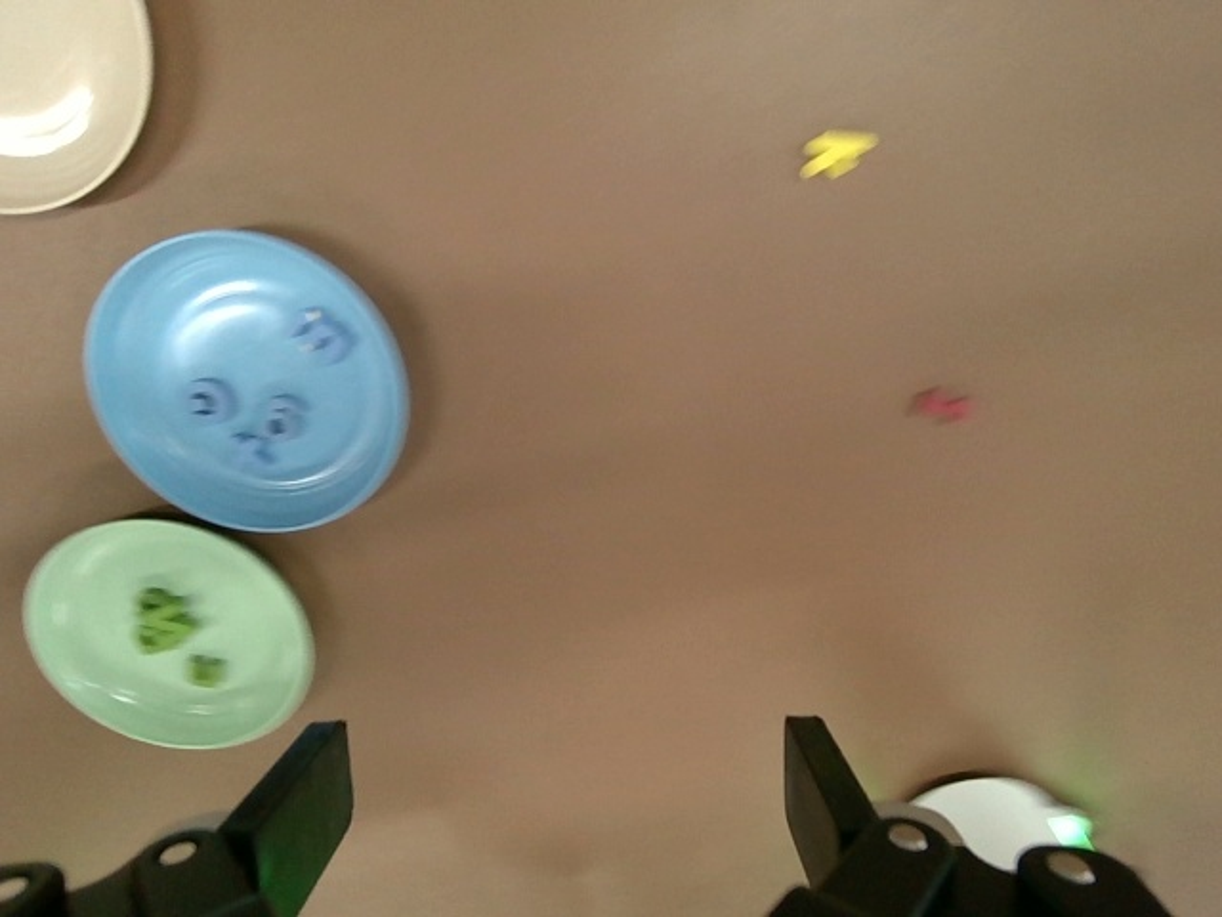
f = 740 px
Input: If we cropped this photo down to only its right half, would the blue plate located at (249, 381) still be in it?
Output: no
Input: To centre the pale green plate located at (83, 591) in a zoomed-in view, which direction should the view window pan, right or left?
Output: left
